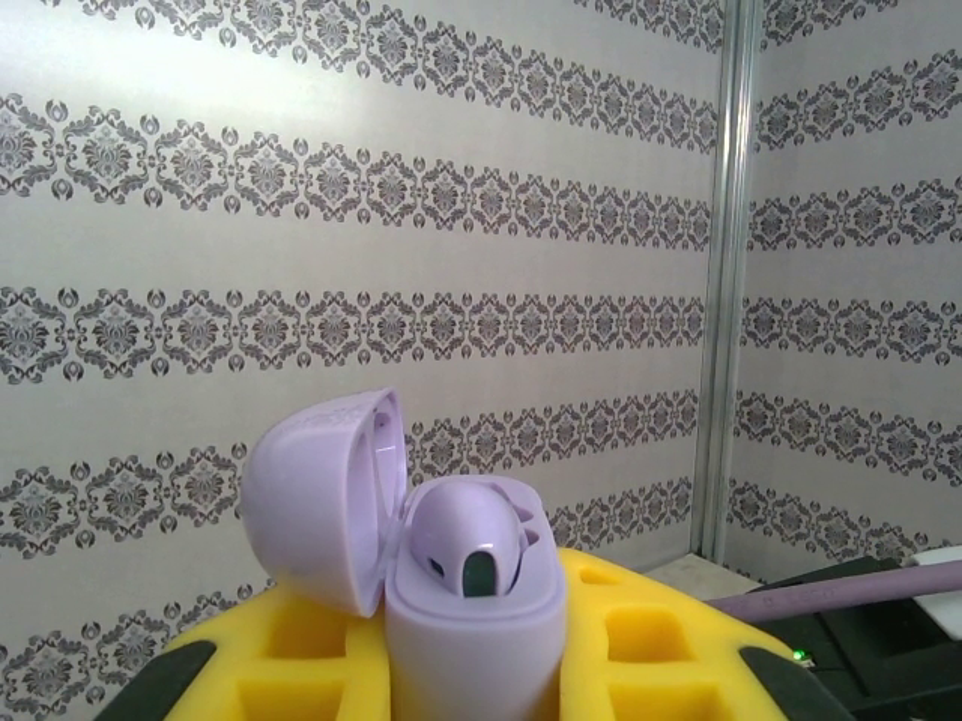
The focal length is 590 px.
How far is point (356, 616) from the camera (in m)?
0.072
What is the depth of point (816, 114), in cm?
74.3
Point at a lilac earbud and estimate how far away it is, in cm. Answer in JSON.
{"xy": [469, 541], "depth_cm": 6.5}
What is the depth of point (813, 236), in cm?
75.5
